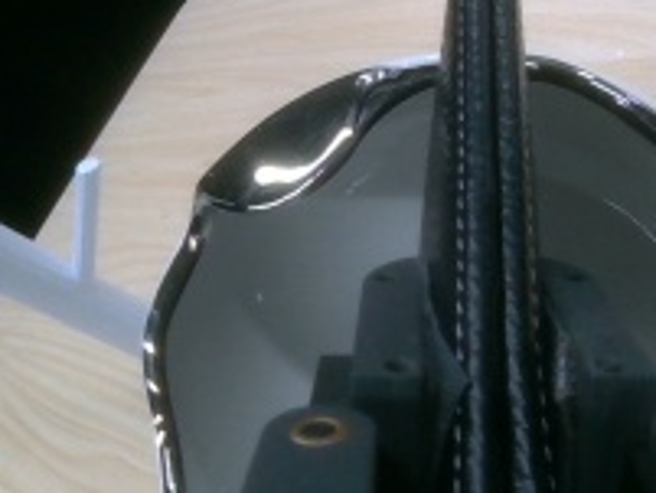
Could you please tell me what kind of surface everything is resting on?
A light wood-grain surface.
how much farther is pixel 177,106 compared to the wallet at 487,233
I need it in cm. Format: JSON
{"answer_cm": 40.7}
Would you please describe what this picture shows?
A dark gripper holds a black, leather-looking item with pale stitching over a whitish dish with a shiny silver rim.
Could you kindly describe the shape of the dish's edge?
The edge is rounded and wavy.
